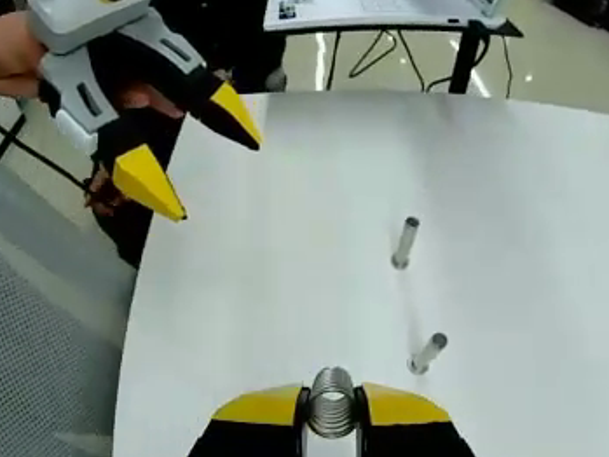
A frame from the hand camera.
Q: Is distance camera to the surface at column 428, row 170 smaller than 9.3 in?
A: no
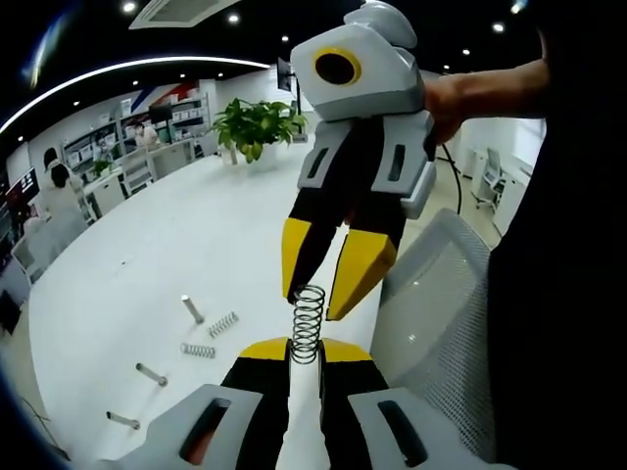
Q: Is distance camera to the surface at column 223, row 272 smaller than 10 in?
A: no
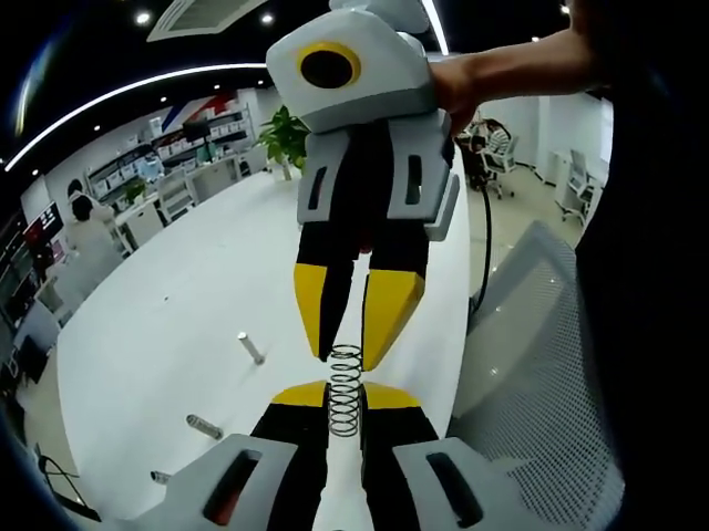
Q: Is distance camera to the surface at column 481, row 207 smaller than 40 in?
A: no
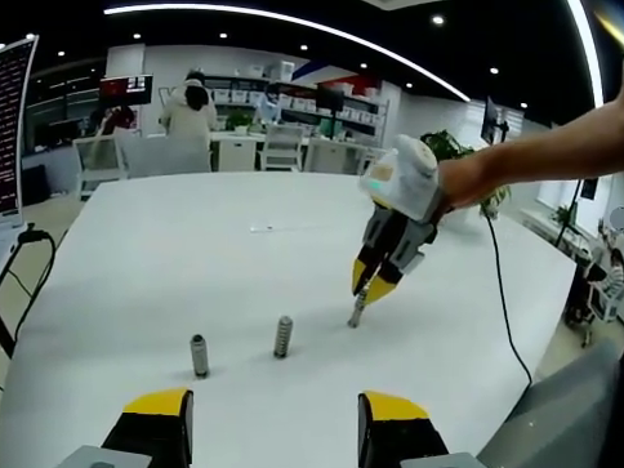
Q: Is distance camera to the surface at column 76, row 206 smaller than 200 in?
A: yes
